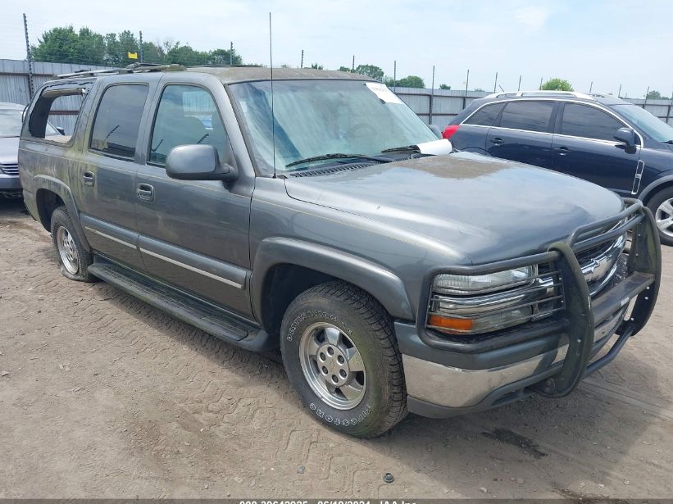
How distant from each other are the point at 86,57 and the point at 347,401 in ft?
56.5

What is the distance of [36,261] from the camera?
20.6ft

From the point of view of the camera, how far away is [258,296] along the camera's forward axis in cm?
327

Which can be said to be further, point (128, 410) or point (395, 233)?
point (128, 410)

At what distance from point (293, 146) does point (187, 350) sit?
1782 mm

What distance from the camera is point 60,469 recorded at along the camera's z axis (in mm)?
2823

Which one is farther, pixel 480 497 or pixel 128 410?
pixel 128 410

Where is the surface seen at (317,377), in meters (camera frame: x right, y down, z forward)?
(-0.11, 0.72, 3.19)

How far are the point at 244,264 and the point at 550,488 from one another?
1996 mm

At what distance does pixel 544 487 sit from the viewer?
269 centimetres

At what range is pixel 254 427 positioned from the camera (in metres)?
3.17

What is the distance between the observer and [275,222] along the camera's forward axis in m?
3.07

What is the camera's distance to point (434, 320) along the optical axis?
8.03 ft

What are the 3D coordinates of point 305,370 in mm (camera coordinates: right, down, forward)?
(-178, 678, 3185)

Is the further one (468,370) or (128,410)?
(128,410)

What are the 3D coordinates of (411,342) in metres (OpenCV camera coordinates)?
(0.33, 0.40, 2.51)

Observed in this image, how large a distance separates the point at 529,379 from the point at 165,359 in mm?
2555

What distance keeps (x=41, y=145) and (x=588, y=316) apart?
5123 mm

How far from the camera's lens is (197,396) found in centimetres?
350

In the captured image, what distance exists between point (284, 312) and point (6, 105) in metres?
9.30

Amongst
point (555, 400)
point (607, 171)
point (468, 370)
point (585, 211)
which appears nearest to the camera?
point (468, 370)

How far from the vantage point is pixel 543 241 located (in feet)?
8.45

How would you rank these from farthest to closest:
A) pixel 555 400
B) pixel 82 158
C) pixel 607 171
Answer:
pixel 607 171 → pixel 82 158 → pixel 555 400
